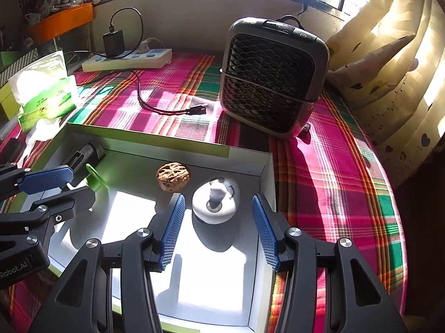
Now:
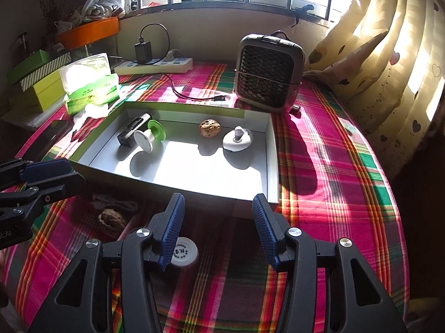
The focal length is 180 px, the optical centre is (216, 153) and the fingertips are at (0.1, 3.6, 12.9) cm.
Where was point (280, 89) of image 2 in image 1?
[288, 106]
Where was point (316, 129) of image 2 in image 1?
[329, 163]
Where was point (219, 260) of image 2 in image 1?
out of view
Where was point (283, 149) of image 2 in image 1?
[284, 207]
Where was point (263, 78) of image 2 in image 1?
[262, 88]
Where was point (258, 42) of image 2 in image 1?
[258, 29]
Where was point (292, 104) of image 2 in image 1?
[302, 125]
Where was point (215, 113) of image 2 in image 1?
[184, 149]
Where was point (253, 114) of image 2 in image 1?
[244, 153]
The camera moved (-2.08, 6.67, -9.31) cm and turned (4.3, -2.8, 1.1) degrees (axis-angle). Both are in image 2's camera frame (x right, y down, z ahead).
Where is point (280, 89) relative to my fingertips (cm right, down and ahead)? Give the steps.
Same point in image 1: (288, 106)
Lens distortion: too large to triangulate
Estimated depth ~ 26.6 cm
Right of the camera ~ 10.4 cm
Down from the camera ~ -10.5 cm
From the fingertips = (right, down, depth) - fingertips = (10.4, -10.5, 26.6) - (0.1, 3.6, 12.9) = (10.3, -14.1, 13.7) cm
Between the fingers? no
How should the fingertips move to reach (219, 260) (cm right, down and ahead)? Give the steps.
Same point in image 1: out of view, so can't triangulate
Estimated depth ~ 13.8 cm
Right of the camera ~ 0.3 cm
Down from the camera ~ 9.5 cm
From the fingertips = (right, down, depth) - fingertips = (0.3, 9.5, 13.8) - (0.1, 3.6, 12.9) = (0.2, 5.9, 0.9) cm
Between the fingers? no
